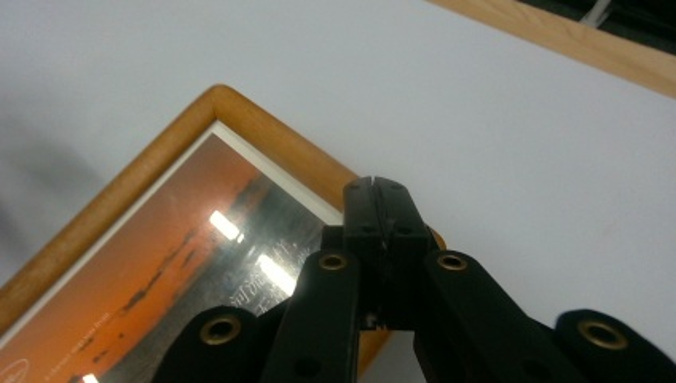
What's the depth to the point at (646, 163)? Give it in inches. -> Around 7.8in
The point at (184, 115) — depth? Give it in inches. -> Around 5.8in
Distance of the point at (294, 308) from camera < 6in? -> Yes
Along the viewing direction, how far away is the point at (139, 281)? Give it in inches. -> Around 4.9in
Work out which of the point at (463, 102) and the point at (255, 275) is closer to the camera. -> The point at (255, 275)
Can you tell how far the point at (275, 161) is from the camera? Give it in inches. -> Around 5.2in
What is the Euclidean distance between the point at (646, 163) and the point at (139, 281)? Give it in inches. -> Around 10.4in
